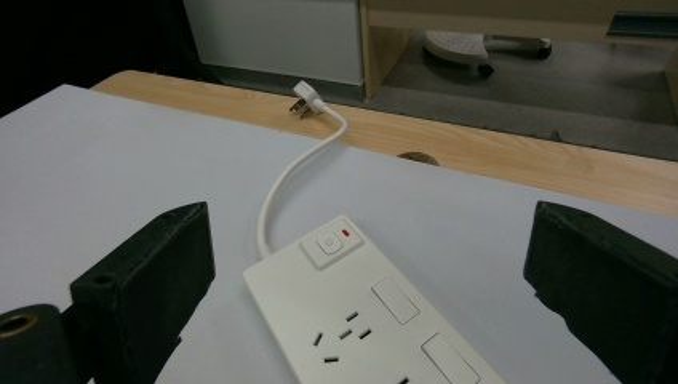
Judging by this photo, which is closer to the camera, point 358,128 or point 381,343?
point 381,343

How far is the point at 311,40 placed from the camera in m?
1.451

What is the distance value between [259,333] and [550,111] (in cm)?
156.5

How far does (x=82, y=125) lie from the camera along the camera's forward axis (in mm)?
436

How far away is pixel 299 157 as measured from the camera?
311mm

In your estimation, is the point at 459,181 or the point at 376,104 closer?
the point at 459,181

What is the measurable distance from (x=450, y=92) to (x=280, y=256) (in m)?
1.539

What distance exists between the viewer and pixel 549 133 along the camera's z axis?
1.314 meters

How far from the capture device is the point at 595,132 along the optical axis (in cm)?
129.9

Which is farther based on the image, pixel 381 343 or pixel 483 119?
pixel 483 119

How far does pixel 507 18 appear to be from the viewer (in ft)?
3.792

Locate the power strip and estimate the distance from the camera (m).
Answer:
(360, 328), 0.195 m

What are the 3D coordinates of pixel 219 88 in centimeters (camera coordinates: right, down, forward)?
(-17.3, -15.3, 51.0)

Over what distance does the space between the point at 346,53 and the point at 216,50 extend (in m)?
0.667

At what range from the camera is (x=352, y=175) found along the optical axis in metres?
0.320

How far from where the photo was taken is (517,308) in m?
0.219

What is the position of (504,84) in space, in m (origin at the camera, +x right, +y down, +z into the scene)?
(0.767, -0.500, 1.586)

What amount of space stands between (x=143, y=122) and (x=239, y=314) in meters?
0.309
